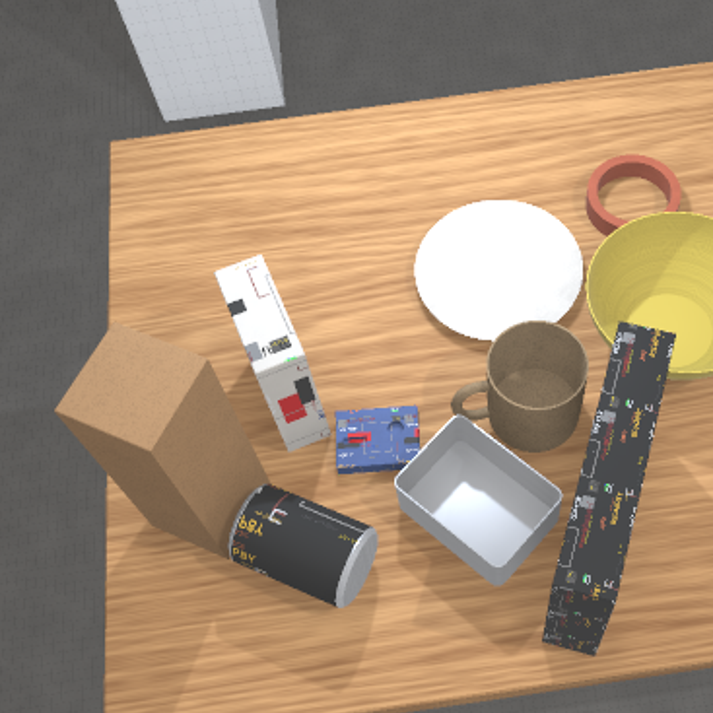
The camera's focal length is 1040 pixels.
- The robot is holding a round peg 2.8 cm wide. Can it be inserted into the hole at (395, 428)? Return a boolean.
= False
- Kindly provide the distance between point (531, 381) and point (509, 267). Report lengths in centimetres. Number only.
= 13.5
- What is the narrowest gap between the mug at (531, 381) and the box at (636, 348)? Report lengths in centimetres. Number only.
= 1.6
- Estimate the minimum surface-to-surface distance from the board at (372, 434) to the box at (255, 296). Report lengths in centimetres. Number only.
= 0.6
